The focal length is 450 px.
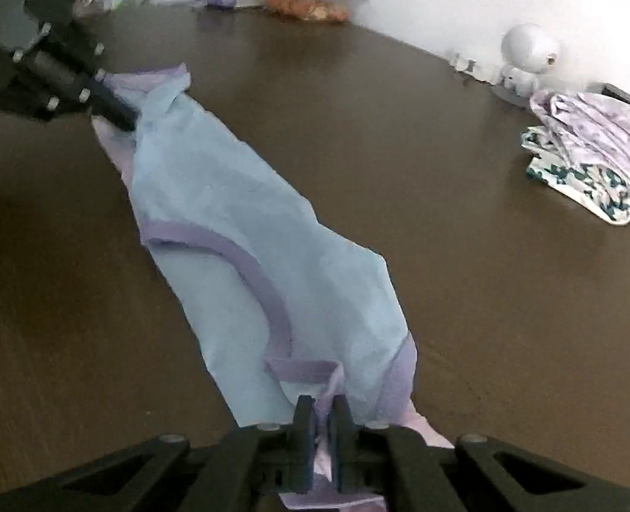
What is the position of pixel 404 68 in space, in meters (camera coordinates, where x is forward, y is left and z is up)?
(0.642, -0.135, 0.293)

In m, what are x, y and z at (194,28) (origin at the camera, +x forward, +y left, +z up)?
(0.725, 0.219, 0.420)

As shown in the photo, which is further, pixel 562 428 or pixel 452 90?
pixel 452 90

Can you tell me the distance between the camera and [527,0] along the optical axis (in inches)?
23.01

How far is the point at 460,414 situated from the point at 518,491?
5.68 inches

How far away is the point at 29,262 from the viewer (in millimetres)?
238

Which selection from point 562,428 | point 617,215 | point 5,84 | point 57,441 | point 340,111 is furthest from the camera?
point 340,111

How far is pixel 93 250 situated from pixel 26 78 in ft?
0.451

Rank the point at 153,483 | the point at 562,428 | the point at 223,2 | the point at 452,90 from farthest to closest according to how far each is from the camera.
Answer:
the point at 223,2, the point at 452,90, the point at 562,428, the point at 153,483

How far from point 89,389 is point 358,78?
0.505 metres

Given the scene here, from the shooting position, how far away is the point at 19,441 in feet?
0.505

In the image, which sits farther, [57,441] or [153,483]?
[57,441]

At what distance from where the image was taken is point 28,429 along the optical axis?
159mm

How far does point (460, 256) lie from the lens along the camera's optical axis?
0.951 feet

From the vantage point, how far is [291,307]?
218 mm

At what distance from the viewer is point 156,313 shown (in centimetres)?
22.1

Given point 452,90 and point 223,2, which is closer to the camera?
point 452,90

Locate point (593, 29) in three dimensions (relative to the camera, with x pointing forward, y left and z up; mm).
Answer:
(513, -408, 352)

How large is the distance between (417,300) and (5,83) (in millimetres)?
304

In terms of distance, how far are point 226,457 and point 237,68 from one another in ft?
1.795

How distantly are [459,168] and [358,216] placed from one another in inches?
5.67

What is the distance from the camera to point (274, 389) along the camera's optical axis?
17.8 centimetres

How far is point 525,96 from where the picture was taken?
0.600 meters
